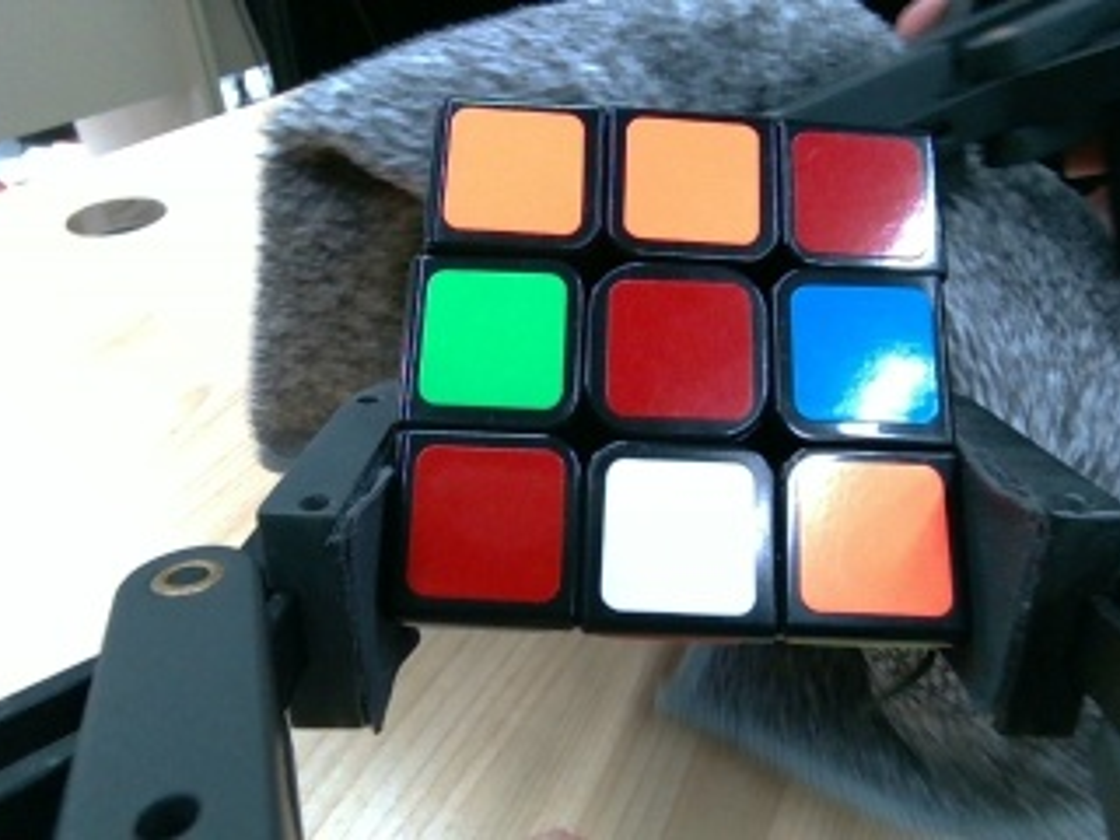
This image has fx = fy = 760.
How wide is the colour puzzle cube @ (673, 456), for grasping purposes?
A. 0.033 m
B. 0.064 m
B. 0.064 m
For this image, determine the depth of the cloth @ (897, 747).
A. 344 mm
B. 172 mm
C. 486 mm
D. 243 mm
B. 172 mm
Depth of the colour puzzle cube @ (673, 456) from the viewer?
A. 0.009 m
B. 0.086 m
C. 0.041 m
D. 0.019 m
B. 0.086 m
